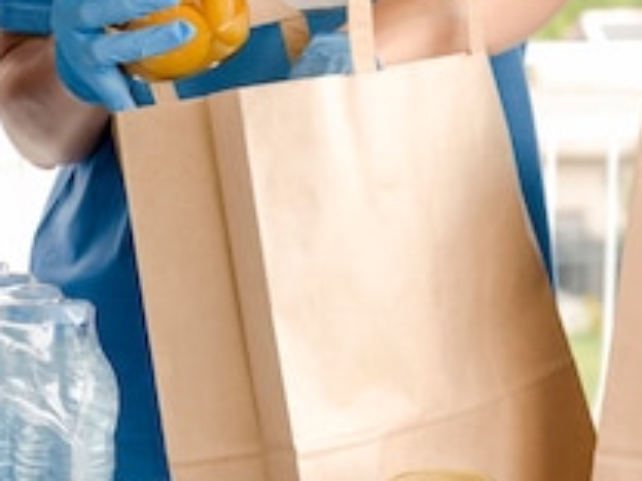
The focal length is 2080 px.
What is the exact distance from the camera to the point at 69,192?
1949 millimetres

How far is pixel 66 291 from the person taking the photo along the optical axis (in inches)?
75.6

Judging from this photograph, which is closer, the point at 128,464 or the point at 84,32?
the point at 84,32

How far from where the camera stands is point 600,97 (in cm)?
568

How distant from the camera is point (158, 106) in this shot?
1383 millimetres

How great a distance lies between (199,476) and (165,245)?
6.3 inches

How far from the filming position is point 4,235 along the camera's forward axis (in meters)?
4.70

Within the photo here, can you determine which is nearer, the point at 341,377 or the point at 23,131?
the point at 341,377

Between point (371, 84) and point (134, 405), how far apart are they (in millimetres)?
595

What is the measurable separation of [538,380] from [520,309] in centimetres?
6

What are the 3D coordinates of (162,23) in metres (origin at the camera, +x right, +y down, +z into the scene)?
(-0.11, -0.16, 1.48)

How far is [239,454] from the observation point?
1.41 metres

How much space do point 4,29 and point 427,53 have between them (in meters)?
0.46

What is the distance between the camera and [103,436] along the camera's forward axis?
1.54 metres

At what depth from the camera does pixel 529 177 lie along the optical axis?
70.2 inches

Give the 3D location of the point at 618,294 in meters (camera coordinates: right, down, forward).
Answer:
(0.20, 0.04, 1.38)

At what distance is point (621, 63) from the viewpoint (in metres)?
4.55

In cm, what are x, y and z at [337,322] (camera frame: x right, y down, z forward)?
(1, 5, 138)

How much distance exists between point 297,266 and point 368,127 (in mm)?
105

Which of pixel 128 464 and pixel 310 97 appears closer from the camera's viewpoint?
pixel 310 97

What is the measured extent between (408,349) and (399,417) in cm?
5
